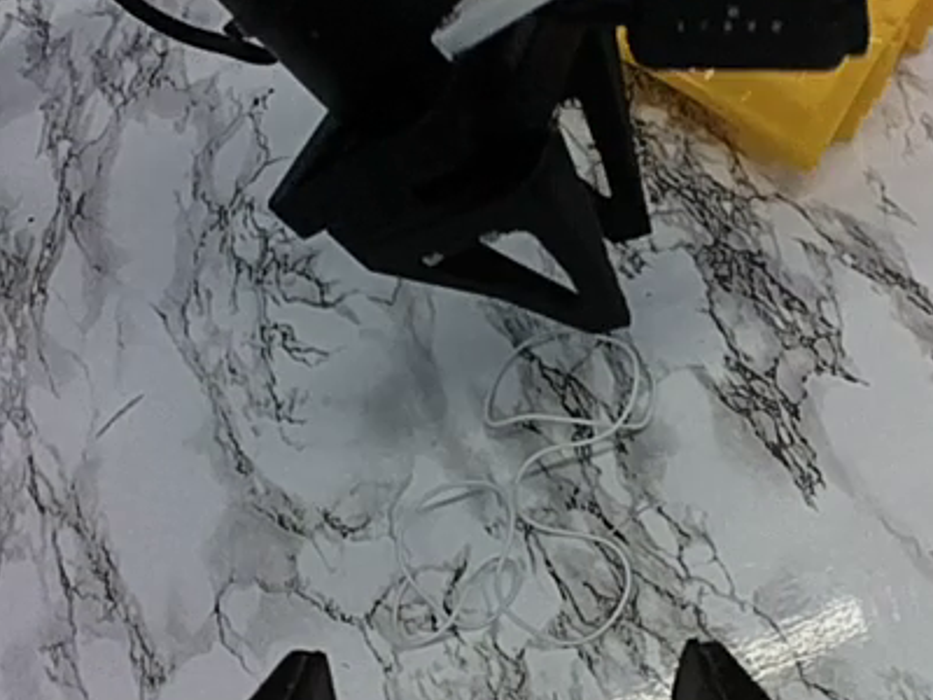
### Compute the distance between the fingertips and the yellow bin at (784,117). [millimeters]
298

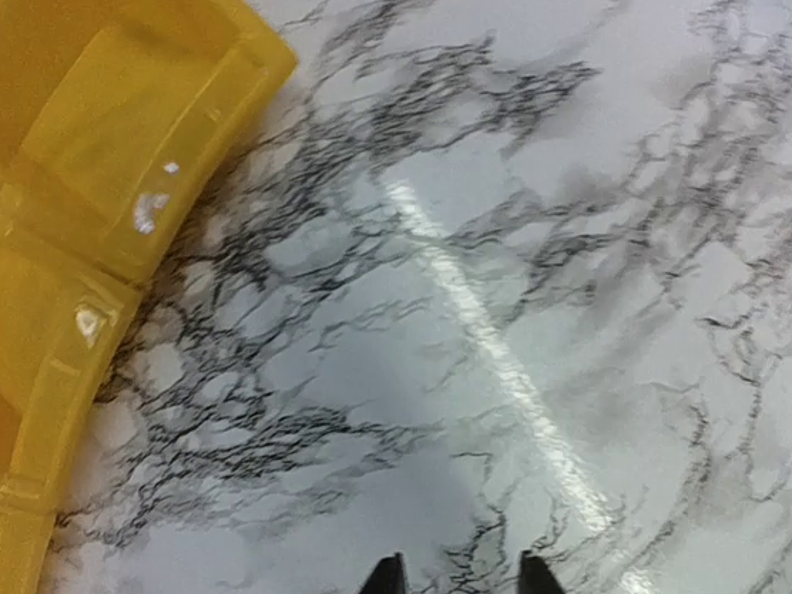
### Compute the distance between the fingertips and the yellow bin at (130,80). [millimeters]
287

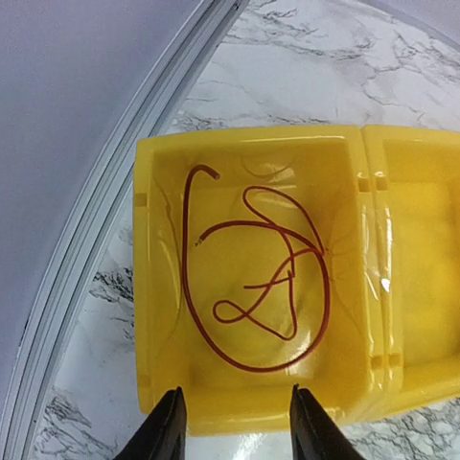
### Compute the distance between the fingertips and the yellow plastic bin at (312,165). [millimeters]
138

